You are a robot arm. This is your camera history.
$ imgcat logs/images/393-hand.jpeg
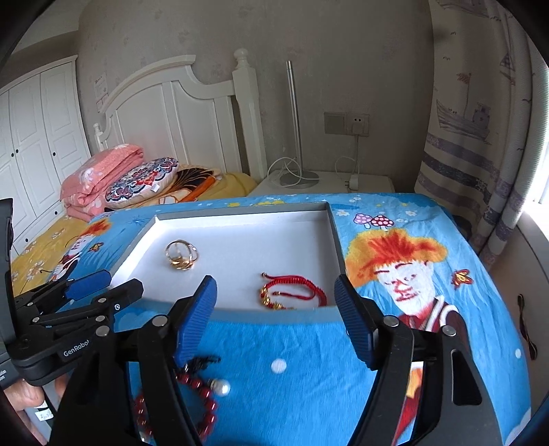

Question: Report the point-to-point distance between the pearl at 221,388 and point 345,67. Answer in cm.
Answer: Somewhere around 88.7 centimeters.

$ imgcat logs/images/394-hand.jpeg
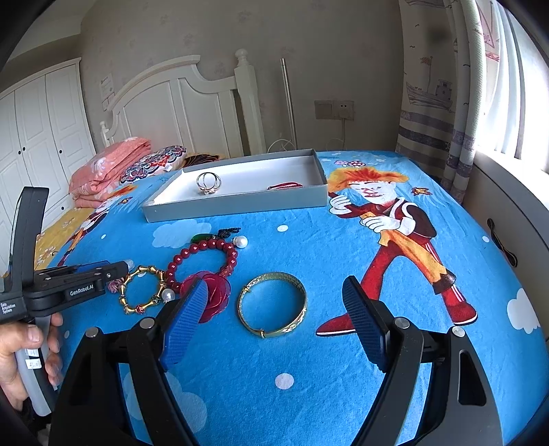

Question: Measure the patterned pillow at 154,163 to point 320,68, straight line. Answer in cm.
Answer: Around 82.5 centimeters.

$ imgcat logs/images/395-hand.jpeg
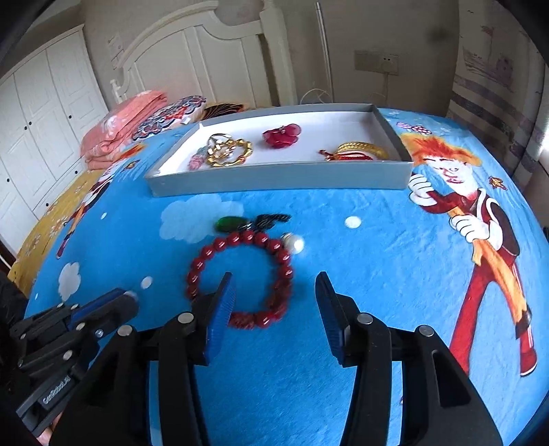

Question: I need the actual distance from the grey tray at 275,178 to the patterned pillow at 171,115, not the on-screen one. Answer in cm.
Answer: Around 72.0 centimeters.

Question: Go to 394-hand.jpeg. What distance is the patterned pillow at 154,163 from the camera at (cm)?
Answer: The depth is 77.5 centimeters.

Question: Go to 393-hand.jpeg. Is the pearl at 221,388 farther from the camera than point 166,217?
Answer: No

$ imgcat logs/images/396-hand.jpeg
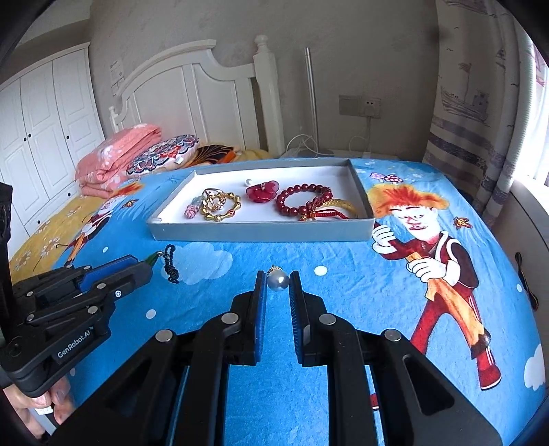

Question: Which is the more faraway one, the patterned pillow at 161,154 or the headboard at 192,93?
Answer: the headboard

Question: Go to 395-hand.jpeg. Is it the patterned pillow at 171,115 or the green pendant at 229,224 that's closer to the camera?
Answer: The closer one is the green pendant.

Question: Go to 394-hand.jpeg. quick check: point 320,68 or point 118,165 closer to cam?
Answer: Point 320,68 is closest.

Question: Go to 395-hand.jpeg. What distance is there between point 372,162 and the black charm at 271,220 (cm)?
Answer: Best guess: 9.8 centimeters.

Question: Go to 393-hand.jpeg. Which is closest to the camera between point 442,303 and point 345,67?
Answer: Point 442,303 is in front.

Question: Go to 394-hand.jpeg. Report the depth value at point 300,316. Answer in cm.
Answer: It's about 14.8 centimeters away.

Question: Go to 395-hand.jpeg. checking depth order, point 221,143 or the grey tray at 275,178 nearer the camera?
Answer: The grey tray at 275,178, I think.

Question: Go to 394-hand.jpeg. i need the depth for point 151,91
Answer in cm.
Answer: Estimated at 94.1 centimeters.

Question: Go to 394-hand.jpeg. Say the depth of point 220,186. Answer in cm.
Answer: Approximately 35.5 centimeters.

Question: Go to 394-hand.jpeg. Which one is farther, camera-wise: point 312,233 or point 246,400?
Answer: point 312,233

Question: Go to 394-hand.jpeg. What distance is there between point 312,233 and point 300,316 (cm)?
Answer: That's roughly 10.7 centimeters.

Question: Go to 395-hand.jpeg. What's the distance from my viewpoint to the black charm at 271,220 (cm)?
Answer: I'd estimate 17.1 centimeters.

